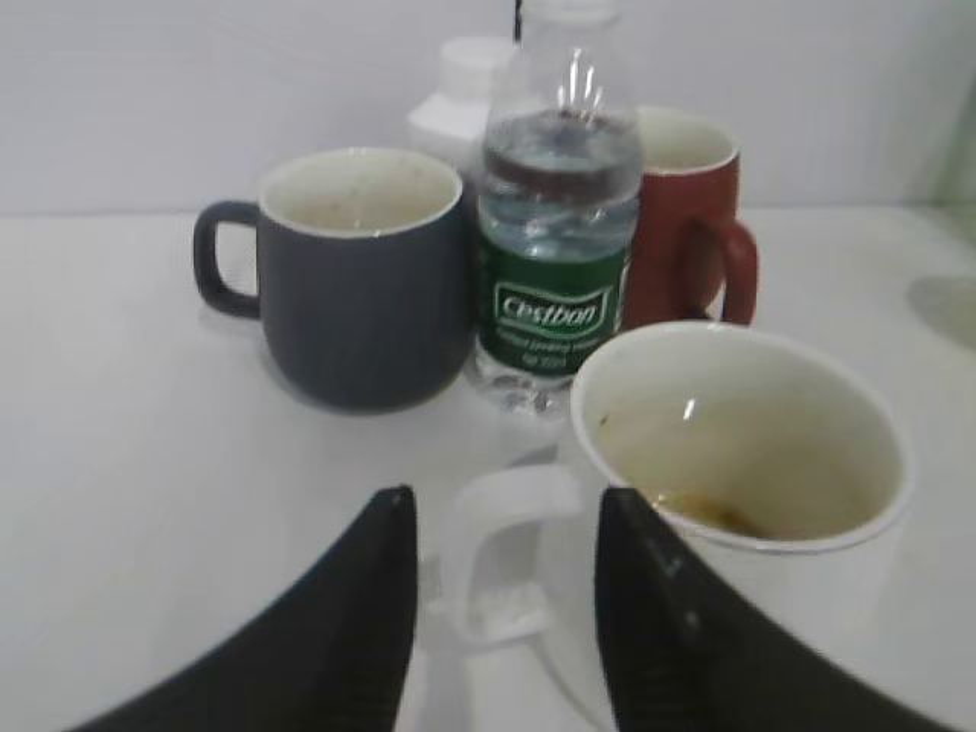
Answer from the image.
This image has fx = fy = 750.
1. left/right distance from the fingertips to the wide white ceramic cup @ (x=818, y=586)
From here, 6.9 centimetres to the right.
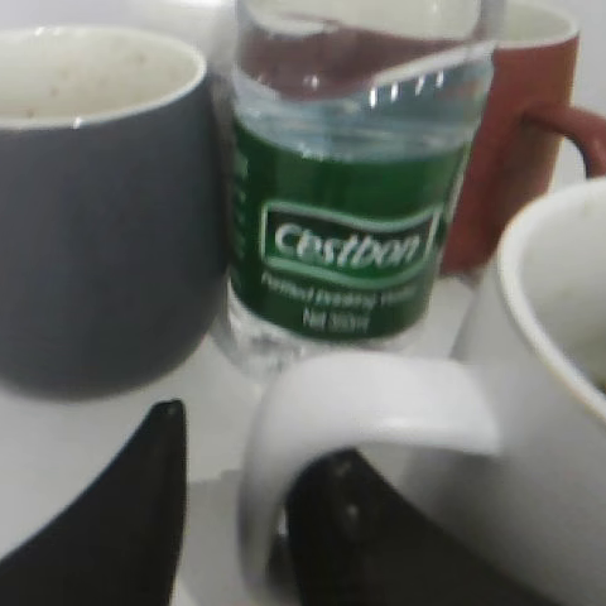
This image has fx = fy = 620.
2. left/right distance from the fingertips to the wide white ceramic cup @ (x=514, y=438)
From here, 3.4 centimetres to the right.
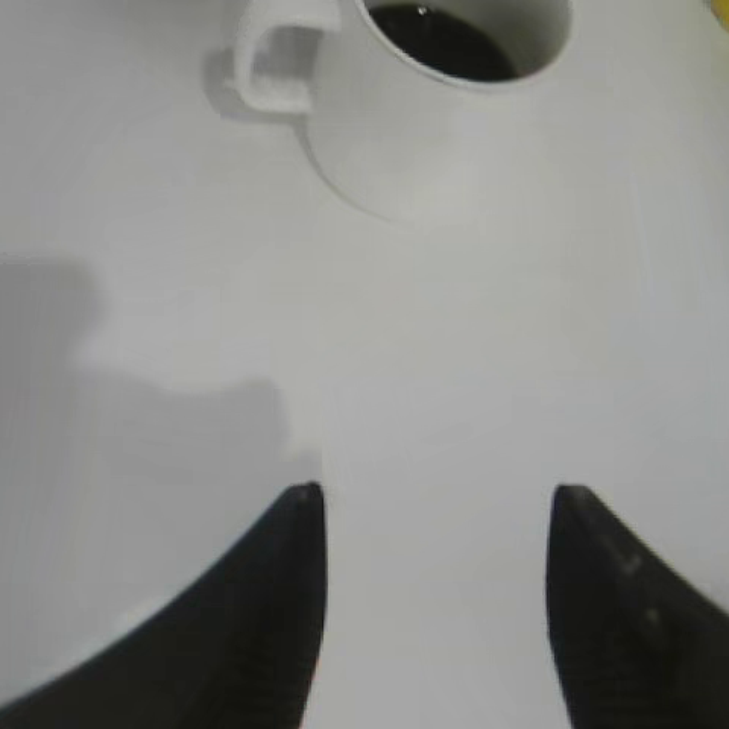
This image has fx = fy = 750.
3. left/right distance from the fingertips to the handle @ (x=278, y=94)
From here, 5.8 centimetres to the left.
